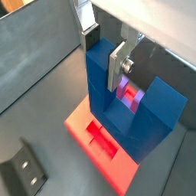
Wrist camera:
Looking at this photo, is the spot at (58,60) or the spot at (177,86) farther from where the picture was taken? The spot at (58,60)
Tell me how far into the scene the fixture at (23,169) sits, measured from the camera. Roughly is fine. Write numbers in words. Thirty-seven centimetres
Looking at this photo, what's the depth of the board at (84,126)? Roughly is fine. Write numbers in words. Thirty-seven centimetres
